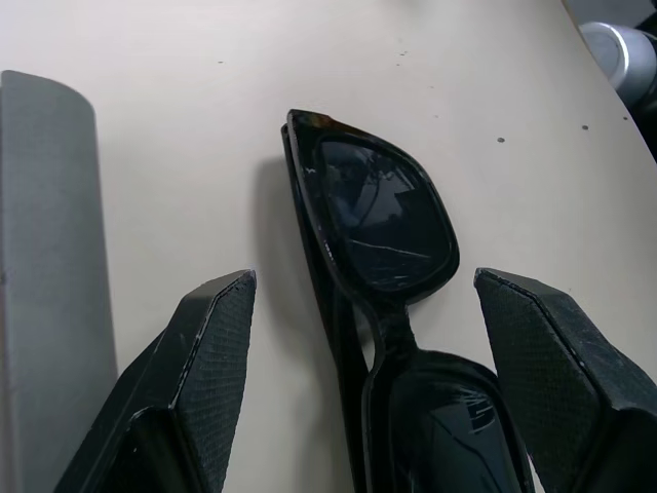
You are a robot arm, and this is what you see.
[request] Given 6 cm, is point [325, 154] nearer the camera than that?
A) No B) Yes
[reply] A
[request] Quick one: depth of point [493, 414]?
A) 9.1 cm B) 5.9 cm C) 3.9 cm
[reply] A
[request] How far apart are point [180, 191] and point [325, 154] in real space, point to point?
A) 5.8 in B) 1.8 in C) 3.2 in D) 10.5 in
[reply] B
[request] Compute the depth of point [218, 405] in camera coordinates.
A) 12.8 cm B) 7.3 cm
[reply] B
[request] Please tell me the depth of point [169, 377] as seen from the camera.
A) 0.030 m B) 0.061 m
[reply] B
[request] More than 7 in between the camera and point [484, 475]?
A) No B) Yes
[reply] A
